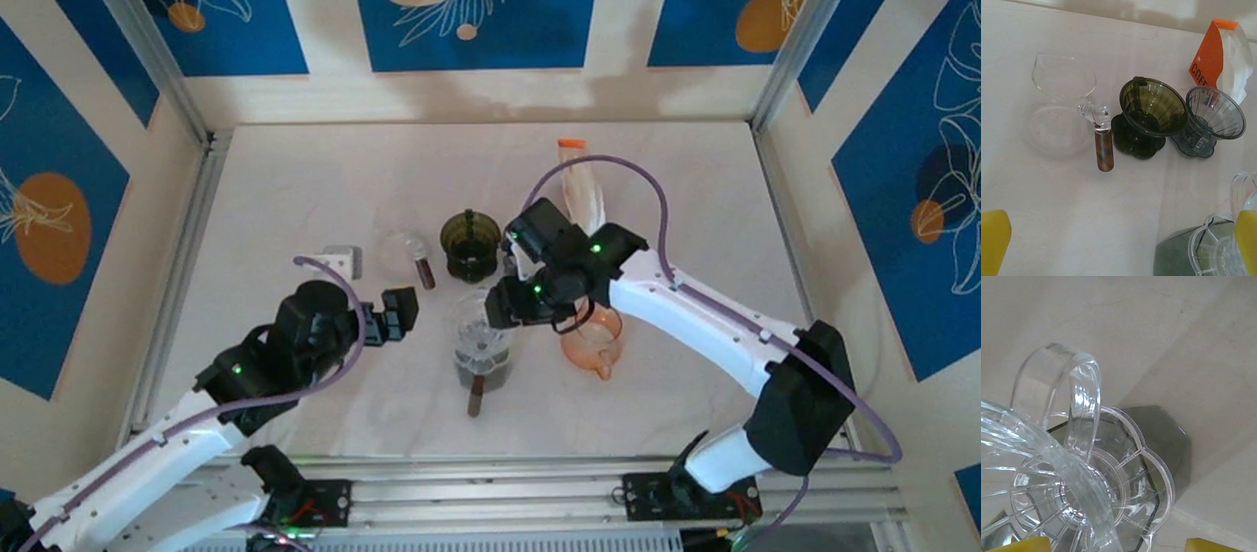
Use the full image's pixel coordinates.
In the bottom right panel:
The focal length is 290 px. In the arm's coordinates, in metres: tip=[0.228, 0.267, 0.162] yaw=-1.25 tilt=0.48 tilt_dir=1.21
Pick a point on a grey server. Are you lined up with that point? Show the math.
Grey server: pixel (1170, 448)
Going straight down, the gripper lands at: (1187, 461)
Error right in the image ≈ -0.015 m
Error up in the image ≈ 0.009 m
Image right, in the arm's axes = (cos(yaw), sin(yaw)) = (cos(-1.25), sin(-1.25)) = (0.315, -0.949)
Image up, in the arm's axes = (-sin(yaw), cos(yaw)) = (0.949, 0.315)
Move = error right * image right + error up * image up = -0.015 * (0.315, -0.949) + 0.009 * (0.949, 0.315) = (0.004, 0.017) m
Target = tip + move = (0.228, 0.267) + (0.004, 0.017) = (0.232, 0.284) m
Distance to move = sqrt(0.004^2 + 0.017^2) = 0.017 m
Lined up (within 0.02 m)? 0.017 < 0.02, so yes
